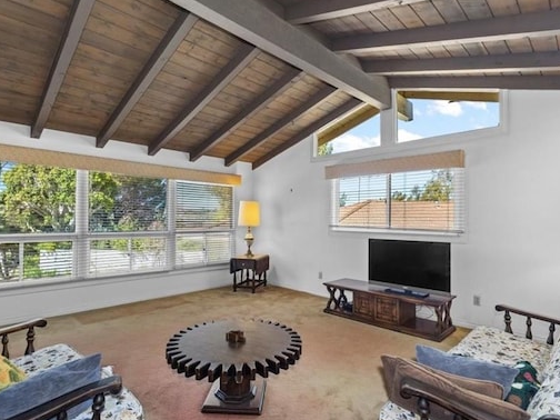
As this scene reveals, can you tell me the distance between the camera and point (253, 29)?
9.25 feet

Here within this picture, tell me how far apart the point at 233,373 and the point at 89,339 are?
8.04 ft

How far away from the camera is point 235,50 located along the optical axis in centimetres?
355

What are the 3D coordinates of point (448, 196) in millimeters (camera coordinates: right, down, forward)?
(2132, -174, 4295)

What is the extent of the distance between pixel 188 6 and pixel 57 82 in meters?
1.73

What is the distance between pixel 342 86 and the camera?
3825mm

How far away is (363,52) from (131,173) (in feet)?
12.0

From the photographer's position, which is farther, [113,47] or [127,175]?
[127,175]

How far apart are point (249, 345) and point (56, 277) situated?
355 cm

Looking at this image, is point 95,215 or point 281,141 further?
point 281,141

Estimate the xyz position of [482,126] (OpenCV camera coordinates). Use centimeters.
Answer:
(240, -99, 404)

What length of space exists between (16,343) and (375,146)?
16.4ft

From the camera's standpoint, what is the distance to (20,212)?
13.8ft

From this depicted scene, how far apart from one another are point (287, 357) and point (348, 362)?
1198 millimetres

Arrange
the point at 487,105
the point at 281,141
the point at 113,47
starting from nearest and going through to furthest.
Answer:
the point at 113,47, the point at 487,105, the point at 281,141

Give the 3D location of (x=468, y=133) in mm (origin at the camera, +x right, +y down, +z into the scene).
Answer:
(2263, -914, 4090)

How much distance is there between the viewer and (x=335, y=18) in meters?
3.04

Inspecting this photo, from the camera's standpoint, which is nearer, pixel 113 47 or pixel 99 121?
pixel 113 47

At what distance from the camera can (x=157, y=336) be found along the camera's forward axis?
372cm

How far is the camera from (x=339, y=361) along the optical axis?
10.3ft

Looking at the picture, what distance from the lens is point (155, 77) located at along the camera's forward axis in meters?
3.59

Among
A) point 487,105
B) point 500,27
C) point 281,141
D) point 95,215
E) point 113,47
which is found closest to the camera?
point 500,27

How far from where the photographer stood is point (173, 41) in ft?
9.96
